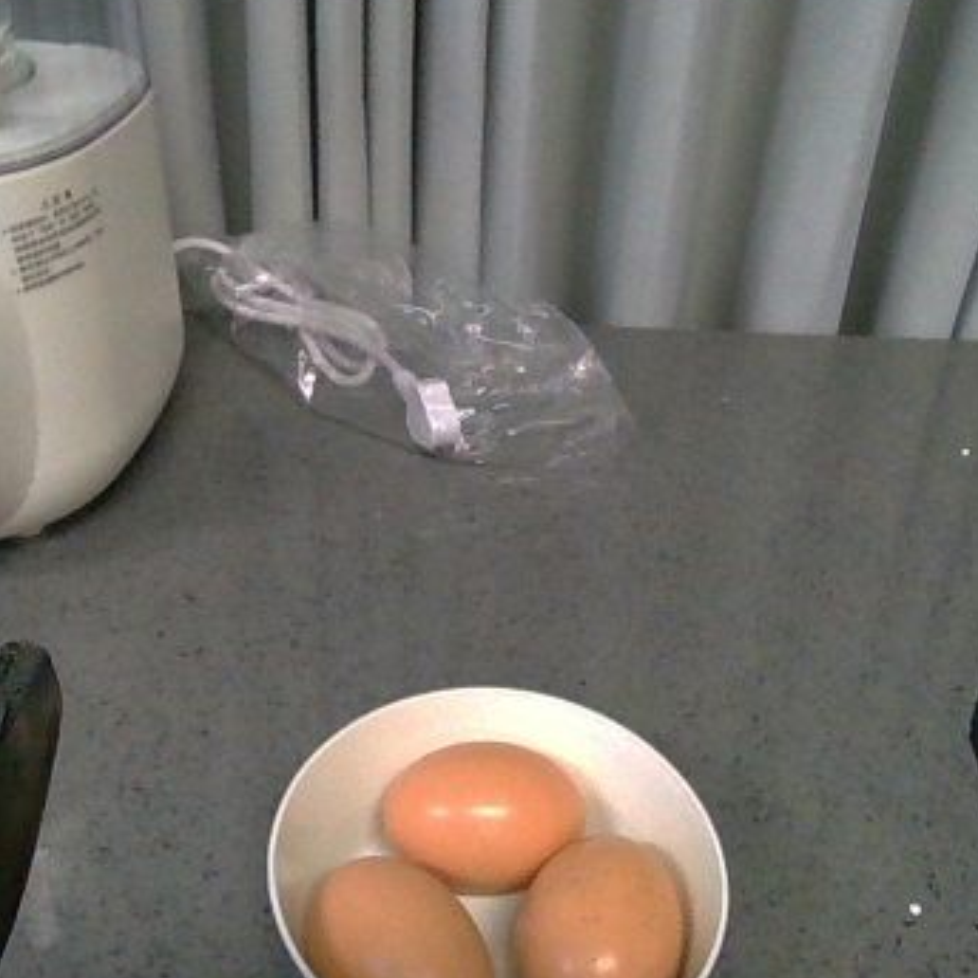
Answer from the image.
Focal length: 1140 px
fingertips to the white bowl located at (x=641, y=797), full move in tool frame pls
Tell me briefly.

5.8 centimetres to the right, 18.1 centimetres down and 14.8 centimetres forward.

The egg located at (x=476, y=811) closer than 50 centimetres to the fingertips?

yes

